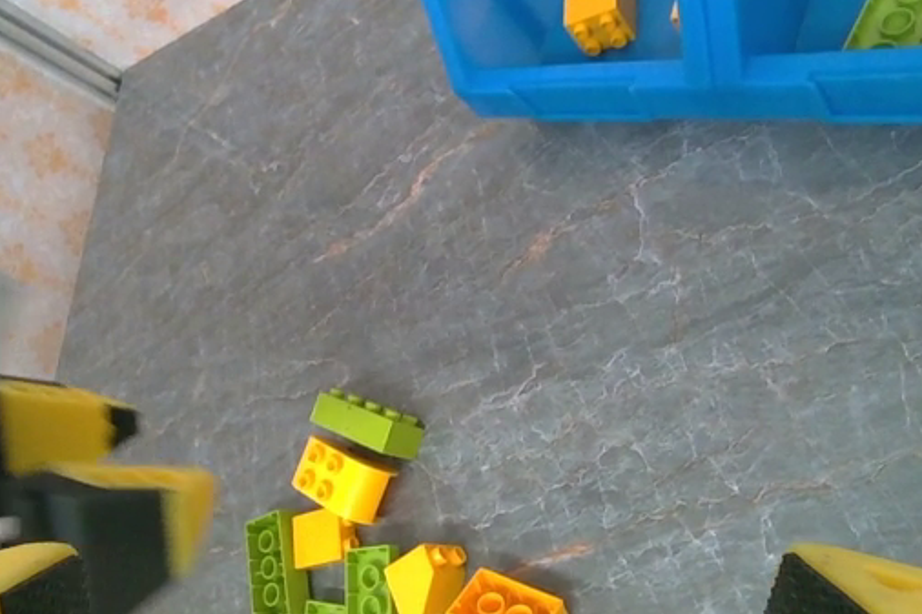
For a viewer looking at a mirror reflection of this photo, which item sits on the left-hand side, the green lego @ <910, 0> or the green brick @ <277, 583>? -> the green lego
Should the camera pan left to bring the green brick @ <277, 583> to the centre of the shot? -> yes
